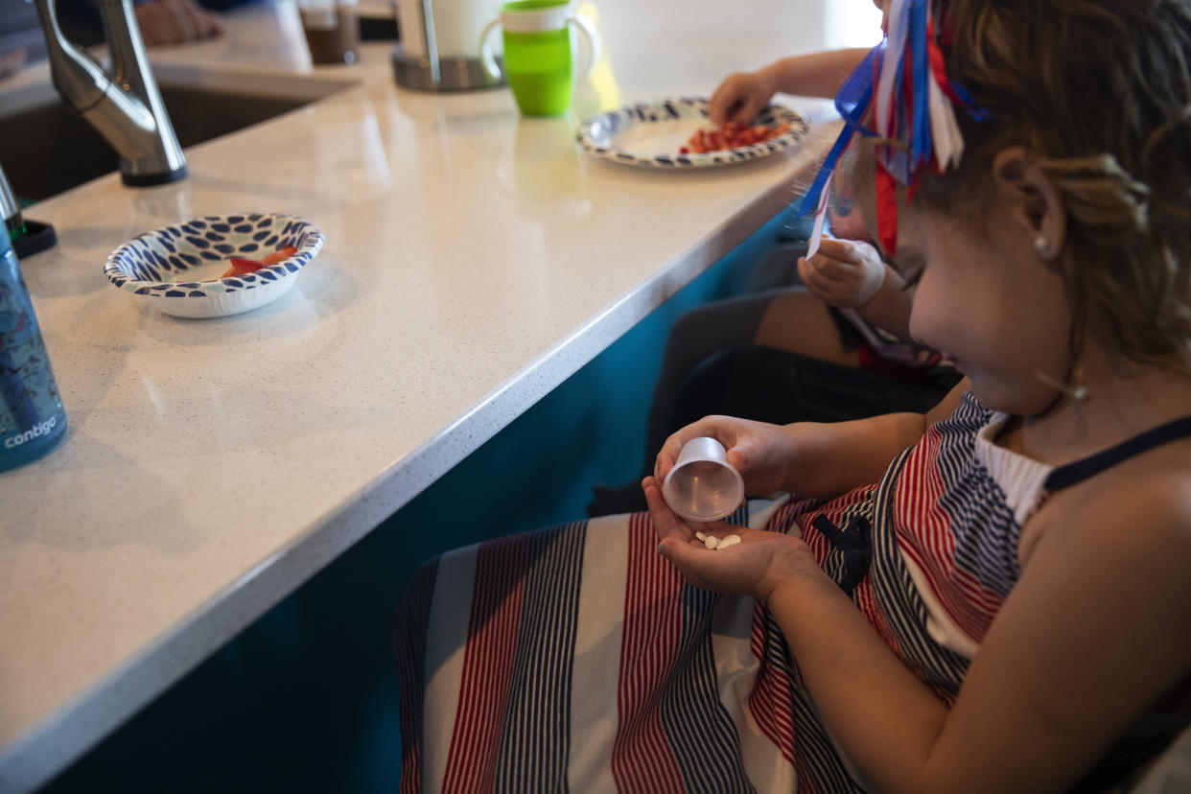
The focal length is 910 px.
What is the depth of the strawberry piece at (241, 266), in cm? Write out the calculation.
Opposite edges: (225, 271), (263, 268)
Actual size ≈ 3.6 cm
Apparent size = sqrt((263 - 225)^2 + (271 - 268)^2) = 38 px
Distance from the camera = focal length * actual size / apparent size = 910 * 3.6 / 38 = 86.2 cm
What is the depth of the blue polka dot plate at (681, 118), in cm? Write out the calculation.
Opposite edges: (576, 133), (808, 133)
Actual size ≈ 31.9 cm
Apparent size = 808 - 576 = 232 px
Distance from the camera = focal length * actual size / apparent size = 910 * 31.9 / 232 = 125.1 cm
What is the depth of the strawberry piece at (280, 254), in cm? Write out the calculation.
Opposite edges: (261, 263), (296, 248)
Actual size ≈ 3.7 cm
Apparent size = sqrt((296 - 261)^2 + (263 - 248)^2) = 38 px
Distance from the camera = focal length * actual size / apparent size = 910 * 3.7 / 38 = 88.6 cm
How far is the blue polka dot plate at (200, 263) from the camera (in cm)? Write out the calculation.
Opposite edges: (104, 269), (320, 251)
Actual size ≈ 21.5 cm
Apparent size = sqrt((320 - 104)^2 + (269 - 251)^2) = 217 px
Distance from the camera = focal length * actual size / apparent size = 910 * 21.5 / 217 = 90.2 cm
